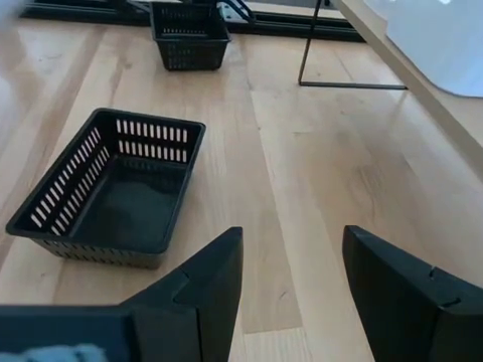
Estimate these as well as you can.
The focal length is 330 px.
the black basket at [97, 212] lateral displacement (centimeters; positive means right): -16
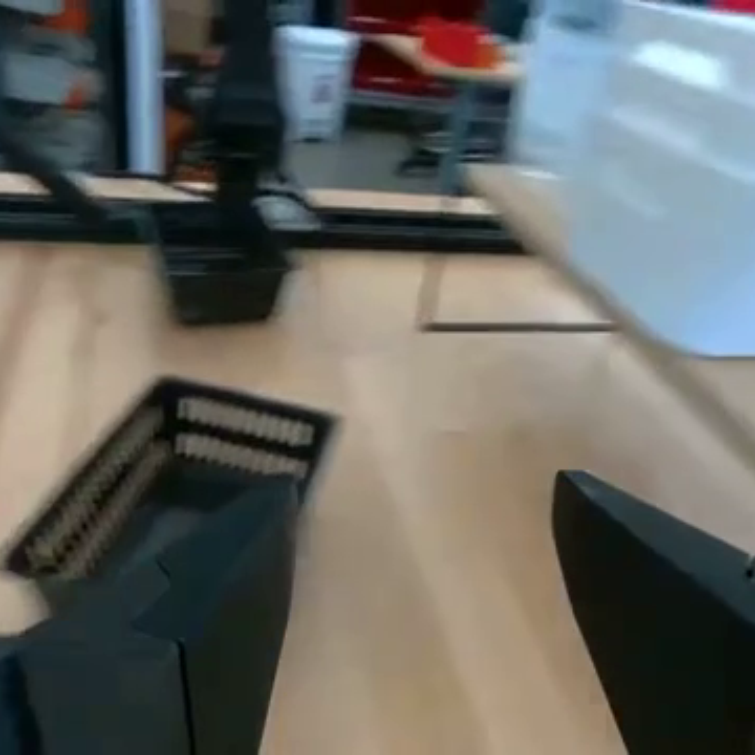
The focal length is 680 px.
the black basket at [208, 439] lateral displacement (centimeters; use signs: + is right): -10
